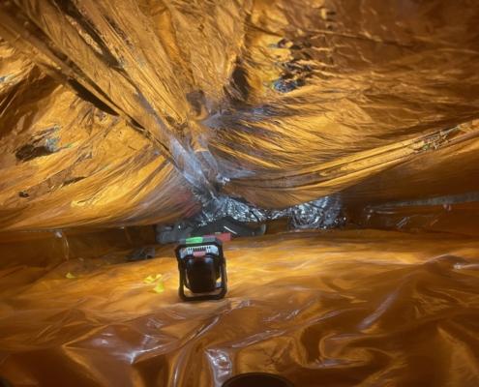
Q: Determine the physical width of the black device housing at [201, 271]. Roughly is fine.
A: My estimate is 0.2m.
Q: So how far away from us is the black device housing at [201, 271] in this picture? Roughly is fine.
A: 1.6m, roughly.
